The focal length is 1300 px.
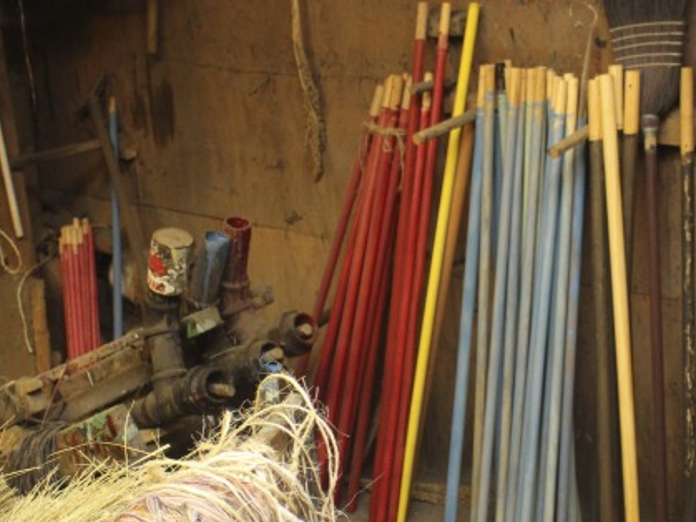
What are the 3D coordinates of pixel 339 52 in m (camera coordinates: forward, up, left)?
(4.72, 0.76, 0.03)

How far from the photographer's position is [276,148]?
511 centimetres

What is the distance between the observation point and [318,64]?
4813 millimetres

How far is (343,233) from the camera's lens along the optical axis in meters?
4.65

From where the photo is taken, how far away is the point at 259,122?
16.9ft

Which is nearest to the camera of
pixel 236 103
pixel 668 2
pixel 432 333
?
pixel 668 2

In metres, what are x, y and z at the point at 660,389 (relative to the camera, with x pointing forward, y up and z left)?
(3.74, -0.38, -0.91)

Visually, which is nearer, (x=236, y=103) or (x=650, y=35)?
(x=650, y=35)

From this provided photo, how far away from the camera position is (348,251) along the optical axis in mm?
4584

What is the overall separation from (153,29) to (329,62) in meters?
1.00

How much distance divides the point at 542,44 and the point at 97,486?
7.42 ft

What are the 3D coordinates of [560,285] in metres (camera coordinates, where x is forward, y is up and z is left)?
(3.90, -0.07, -0.64)

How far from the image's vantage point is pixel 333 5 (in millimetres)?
4691

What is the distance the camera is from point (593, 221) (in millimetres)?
3776

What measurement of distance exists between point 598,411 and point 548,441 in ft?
0.74

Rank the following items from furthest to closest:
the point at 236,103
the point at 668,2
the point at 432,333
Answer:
the point at 236,103, the point at 432,333, the point at 668,2

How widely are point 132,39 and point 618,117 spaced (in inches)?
103

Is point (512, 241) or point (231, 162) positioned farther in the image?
point (231, 162)

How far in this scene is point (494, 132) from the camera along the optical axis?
4.10 m

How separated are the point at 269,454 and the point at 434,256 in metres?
2.18

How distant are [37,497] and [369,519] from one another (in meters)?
2.24

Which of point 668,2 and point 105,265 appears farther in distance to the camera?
point 105,265

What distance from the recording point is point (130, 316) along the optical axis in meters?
5.78
